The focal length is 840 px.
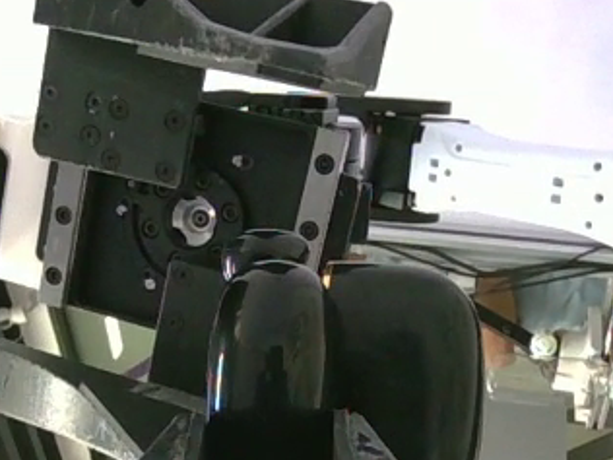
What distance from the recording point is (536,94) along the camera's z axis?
801mm

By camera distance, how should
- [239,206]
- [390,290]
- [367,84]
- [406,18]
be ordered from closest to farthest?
[390,290]
[367,84]
[239,206]
[406,18]

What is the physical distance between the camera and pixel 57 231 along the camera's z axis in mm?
266

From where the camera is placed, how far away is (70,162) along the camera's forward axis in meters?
0.256

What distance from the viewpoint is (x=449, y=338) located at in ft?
0.496

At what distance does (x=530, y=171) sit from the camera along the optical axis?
0.529 m

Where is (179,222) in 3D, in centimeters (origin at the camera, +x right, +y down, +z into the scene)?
(-4.1, -0.2, 26.8)

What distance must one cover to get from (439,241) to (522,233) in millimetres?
93

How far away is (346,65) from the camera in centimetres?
18.5

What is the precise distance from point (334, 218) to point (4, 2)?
2.378 ft

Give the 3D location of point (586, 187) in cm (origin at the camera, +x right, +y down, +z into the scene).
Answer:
(16.3, -2.4, 50.2)

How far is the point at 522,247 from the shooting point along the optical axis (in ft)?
2.958

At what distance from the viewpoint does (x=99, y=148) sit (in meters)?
0.254

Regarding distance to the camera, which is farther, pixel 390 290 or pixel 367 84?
pixel 367 84

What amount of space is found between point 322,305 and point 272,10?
11.9 cm

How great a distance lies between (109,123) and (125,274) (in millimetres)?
51

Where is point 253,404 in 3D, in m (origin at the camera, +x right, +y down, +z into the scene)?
(-0.009, 0.029, 0.135)

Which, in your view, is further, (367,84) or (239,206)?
(239,206)

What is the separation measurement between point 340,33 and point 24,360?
0.132 metres

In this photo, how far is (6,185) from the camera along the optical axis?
11.05 inches

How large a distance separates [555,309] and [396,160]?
94.9cm

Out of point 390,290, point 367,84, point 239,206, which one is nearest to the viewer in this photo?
point 390,290

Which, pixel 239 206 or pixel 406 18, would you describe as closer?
pixel 239 206
